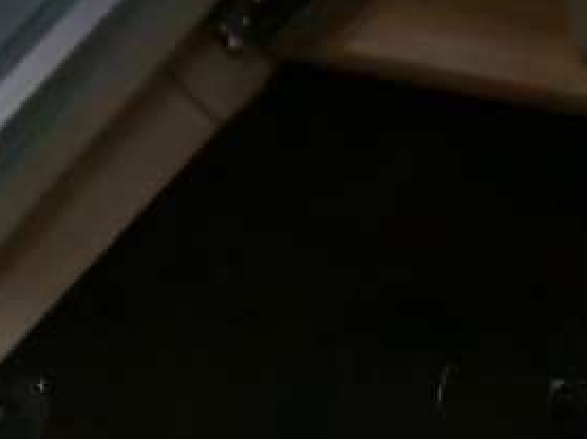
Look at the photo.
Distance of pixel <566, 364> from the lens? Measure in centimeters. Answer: 78.8 cm
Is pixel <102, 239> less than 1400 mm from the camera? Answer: yes
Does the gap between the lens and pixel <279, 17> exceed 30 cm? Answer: yes
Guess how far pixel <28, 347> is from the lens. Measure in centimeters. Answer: 62.7 cm
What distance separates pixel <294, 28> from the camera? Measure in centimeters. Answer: 61.9 cm
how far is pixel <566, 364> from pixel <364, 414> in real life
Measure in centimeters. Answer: 20.9 cm
